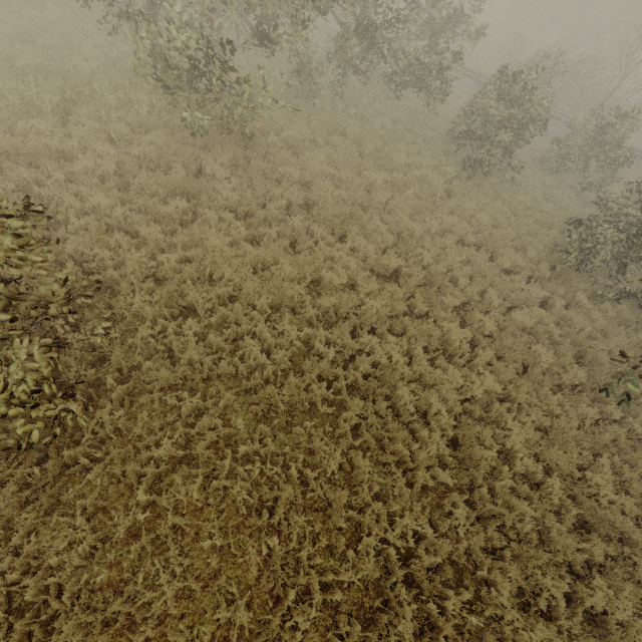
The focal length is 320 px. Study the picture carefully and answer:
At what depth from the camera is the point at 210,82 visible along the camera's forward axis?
7668mm

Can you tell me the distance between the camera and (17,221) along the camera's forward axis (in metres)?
4.24

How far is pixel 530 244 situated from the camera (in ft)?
36.9

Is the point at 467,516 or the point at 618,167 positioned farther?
the point at 618,167

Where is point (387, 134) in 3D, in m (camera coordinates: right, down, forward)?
(2.79, -7.78, 13.42)

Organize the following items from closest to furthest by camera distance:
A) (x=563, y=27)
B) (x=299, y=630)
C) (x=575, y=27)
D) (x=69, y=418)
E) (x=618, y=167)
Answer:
1. (x=69, y=418)
2. (x=299, y=630)
3. (x=618, y=167)
4. (x=575, y=27)
5. (x=563, y=27)

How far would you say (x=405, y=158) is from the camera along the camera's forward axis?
1238 centimetres

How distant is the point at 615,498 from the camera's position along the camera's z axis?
6.18 m

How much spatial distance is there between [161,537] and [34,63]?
12878 mm

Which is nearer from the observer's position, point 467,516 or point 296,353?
point 467,516

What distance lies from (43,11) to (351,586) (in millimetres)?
20440

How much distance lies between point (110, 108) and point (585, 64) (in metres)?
30.2

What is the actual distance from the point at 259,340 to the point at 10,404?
3850 millimetres

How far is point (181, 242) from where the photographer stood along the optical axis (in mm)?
7289

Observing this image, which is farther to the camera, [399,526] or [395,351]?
[395,351]

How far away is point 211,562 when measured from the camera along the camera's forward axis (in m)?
4.47

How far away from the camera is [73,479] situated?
15.3 ft

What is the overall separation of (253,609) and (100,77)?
13.8m

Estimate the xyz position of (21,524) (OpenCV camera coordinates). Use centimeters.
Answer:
(-388, 264, 416)

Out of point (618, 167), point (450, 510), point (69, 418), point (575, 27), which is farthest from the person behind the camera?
point (575, 27)

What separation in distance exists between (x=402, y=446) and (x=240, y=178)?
8.30m

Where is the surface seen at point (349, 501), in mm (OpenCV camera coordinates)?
(465, 2927, 5219)

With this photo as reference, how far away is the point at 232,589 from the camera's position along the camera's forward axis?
14.2ft
